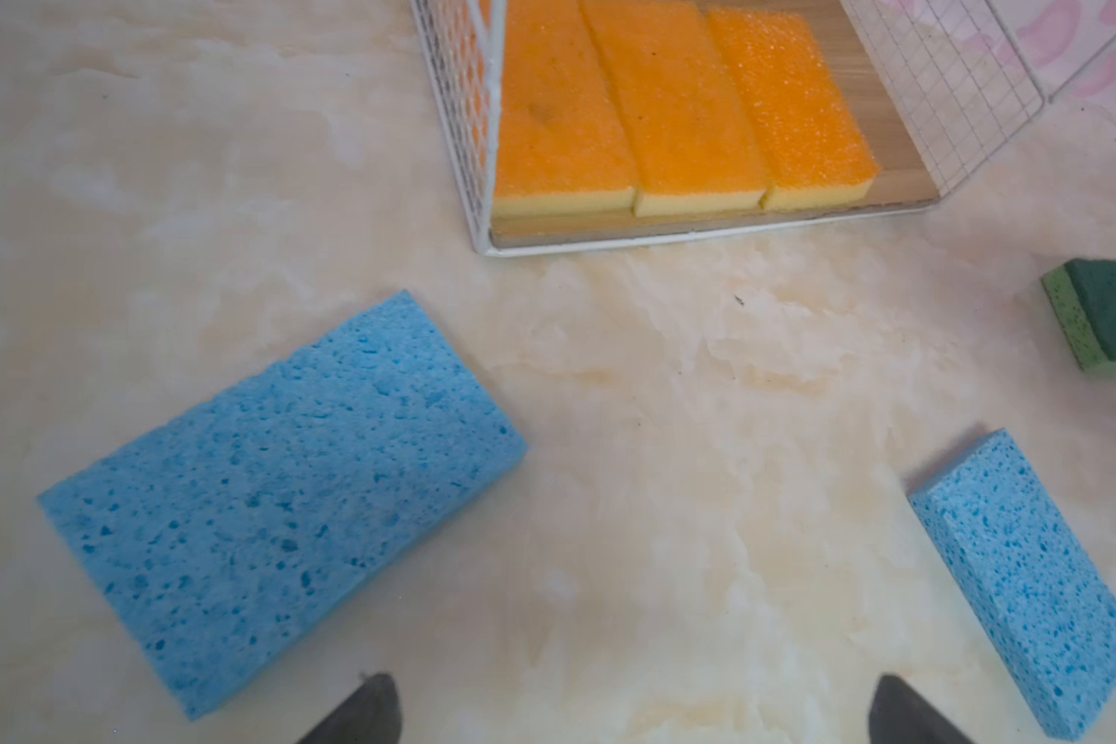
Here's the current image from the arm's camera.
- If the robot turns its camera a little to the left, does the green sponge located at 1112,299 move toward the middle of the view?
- No
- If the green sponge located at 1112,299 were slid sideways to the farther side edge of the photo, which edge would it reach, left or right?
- Left
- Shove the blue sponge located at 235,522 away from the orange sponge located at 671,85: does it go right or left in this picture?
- Left
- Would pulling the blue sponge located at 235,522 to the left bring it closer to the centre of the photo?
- No
